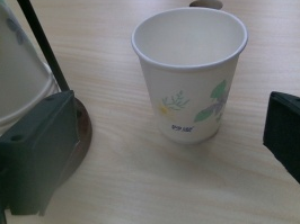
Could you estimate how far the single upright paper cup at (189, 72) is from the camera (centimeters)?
About 13.4 cm from the camera.
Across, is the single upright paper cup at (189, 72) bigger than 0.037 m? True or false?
true
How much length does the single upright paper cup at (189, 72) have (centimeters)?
Probably 9.5 cm.
